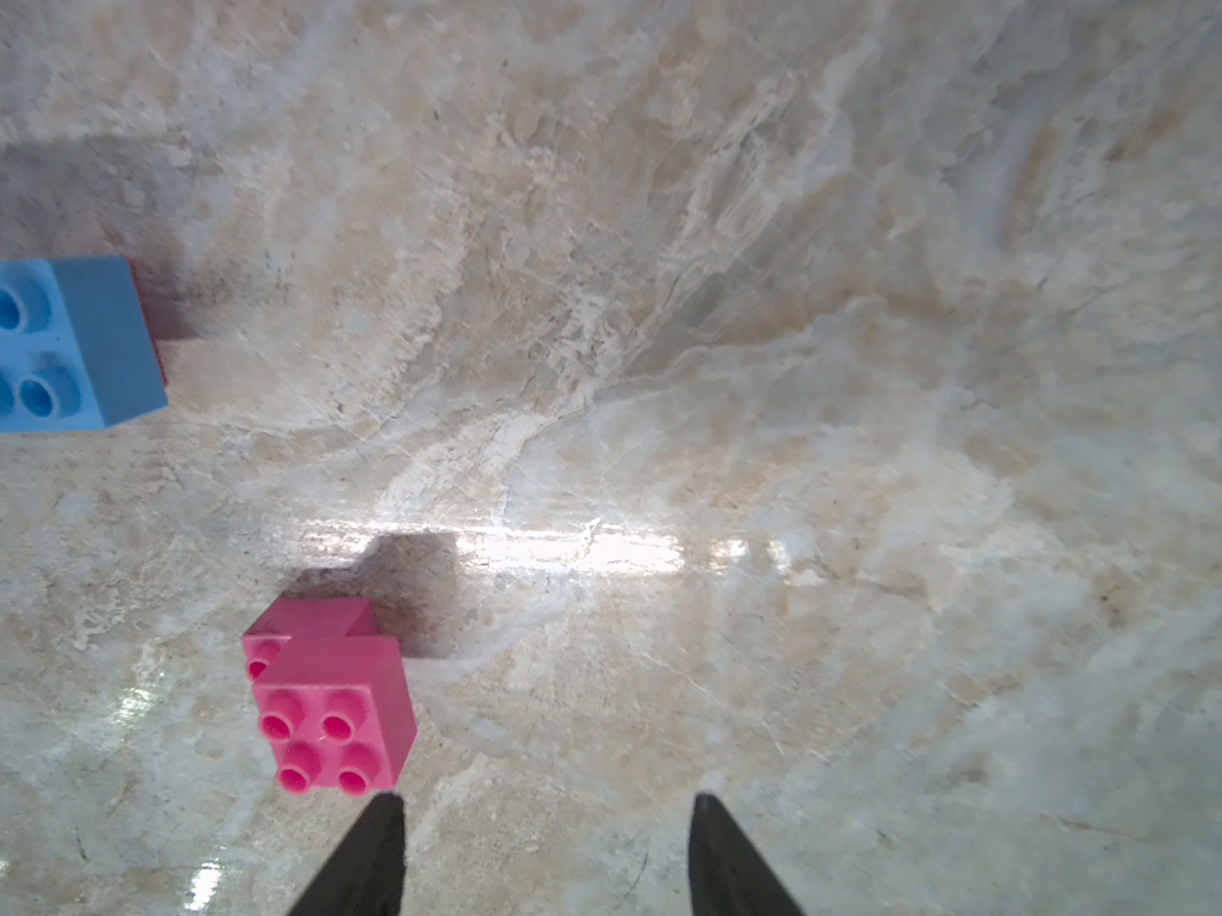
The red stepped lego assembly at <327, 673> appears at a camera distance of 143 mm.
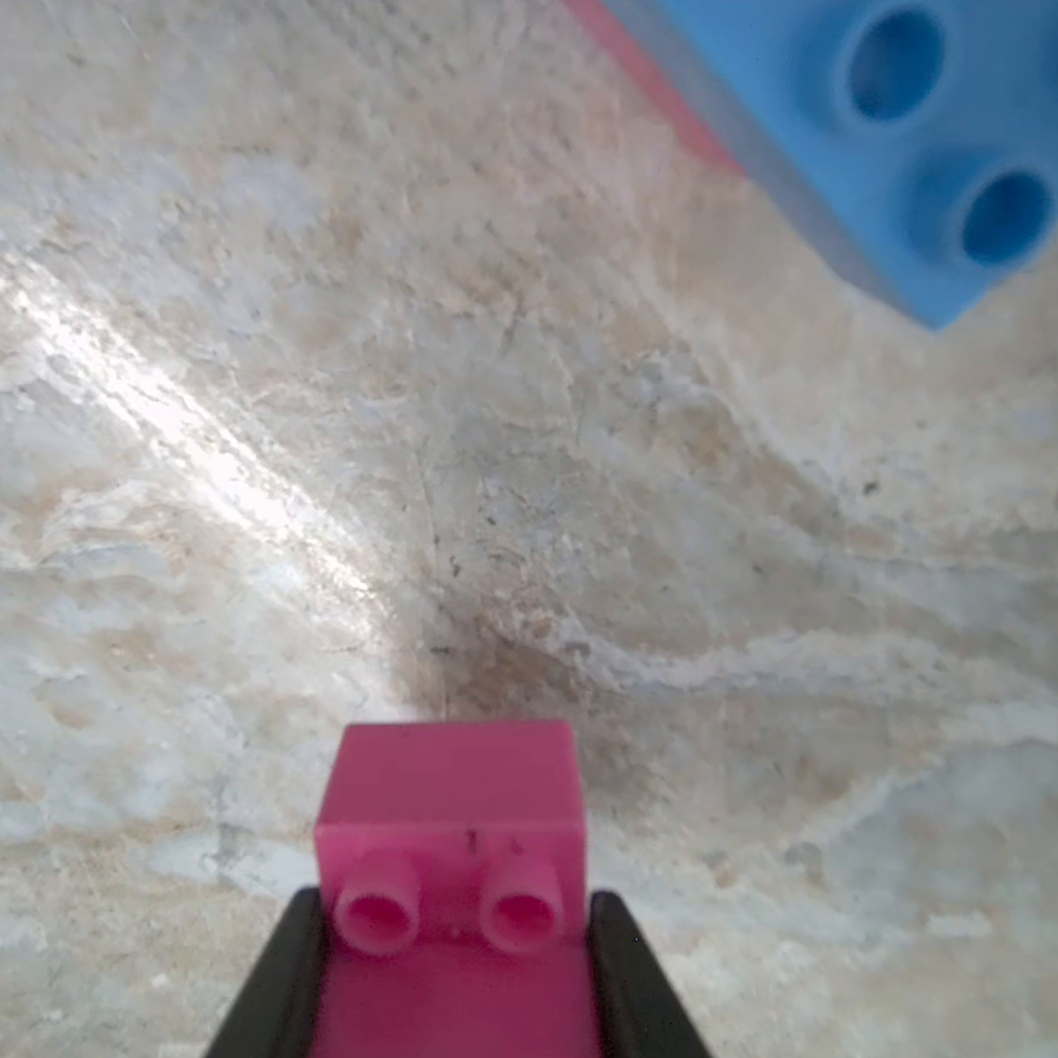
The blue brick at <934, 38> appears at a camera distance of 55 mm.
